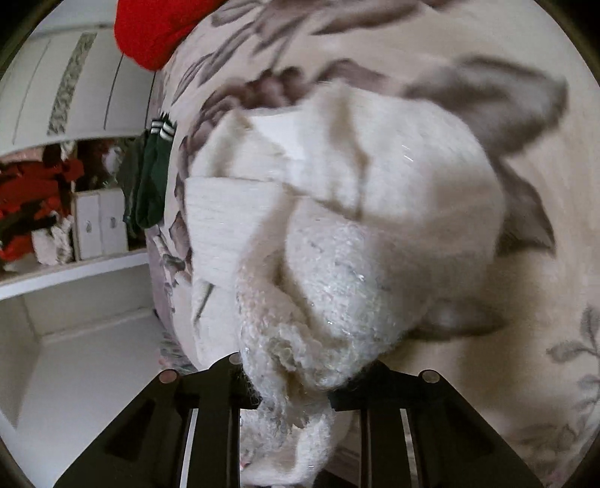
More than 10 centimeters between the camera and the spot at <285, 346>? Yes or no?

no

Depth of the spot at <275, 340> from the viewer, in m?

The spot at <275, 340> sits about 0.069 meters away.

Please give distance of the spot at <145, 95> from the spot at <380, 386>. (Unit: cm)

Just about 172.2 centimeters.

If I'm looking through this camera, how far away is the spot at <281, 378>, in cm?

I'd estimate 6.6 centimeters.

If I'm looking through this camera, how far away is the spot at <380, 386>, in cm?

Roughly 6.4 centimeters from the viewpoint.

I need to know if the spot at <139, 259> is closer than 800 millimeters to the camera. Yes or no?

no

